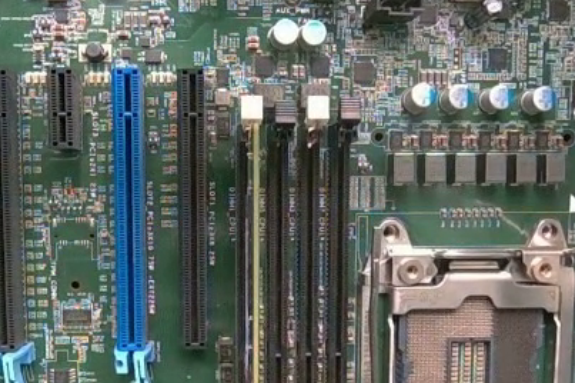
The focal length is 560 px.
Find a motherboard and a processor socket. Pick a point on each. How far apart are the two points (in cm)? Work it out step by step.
Motherboard: pixel (191, 177), depth ~ 18.6 cm
Processor socket: pixel (468, 332), depth ~ 19.4 cm
Gap across the image ~ 10.9 cm
Depth gap = 19.4 - 18.6 = 0.8 cm
Straight-line distance = sqrt(gap across the image**2 + depth gap**2) = sqrt(10.9**2 + 0.8**2) = 10.9 cm
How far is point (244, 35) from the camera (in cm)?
18.7
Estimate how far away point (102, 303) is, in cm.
19.1
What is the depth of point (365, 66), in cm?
18.8
